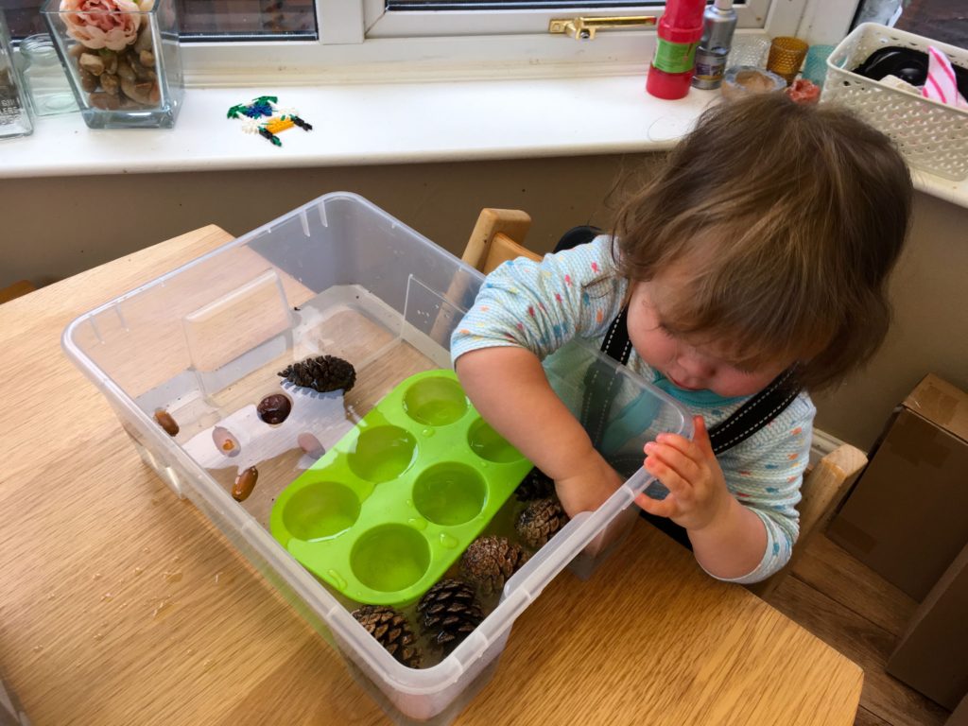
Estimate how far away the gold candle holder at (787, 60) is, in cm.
119.2
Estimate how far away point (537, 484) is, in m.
0.61
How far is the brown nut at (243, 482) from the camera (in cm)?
62.4
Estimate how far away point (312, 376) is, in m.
0.70
